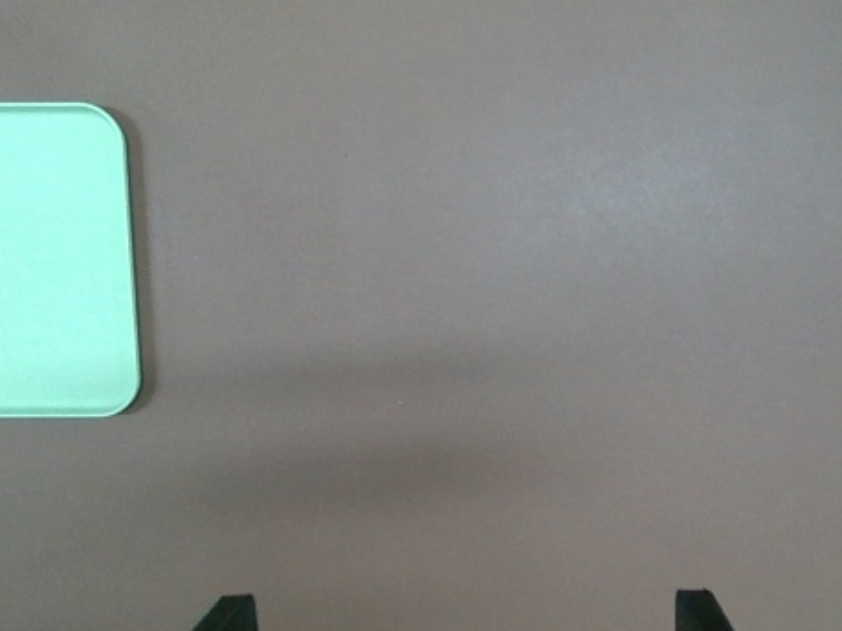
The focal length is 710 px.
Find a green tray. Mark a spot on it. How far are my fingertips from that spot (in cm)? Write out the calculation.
Where the fingertips would meet: at (467, 602), depth ≈ 16.4 cm
Green tray: at (30, 327), depth ≈ 61.1 cm
Forward = object depth - fingertip depth = 61.1 - 16.4 = 44.7 cm
Right of the fingertips ≈ -41.0 cm
Down from the fingertips ≈ -7.4 cm
Straight-line distance = √(forward² + right² + down²) = √(44.7² + (-41.0)² + (-7.4)²) = 61.1 cm
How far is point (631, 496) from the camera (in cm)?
63.2
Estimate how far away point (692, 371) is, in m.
0.619
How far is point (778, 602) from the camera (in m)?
0.644
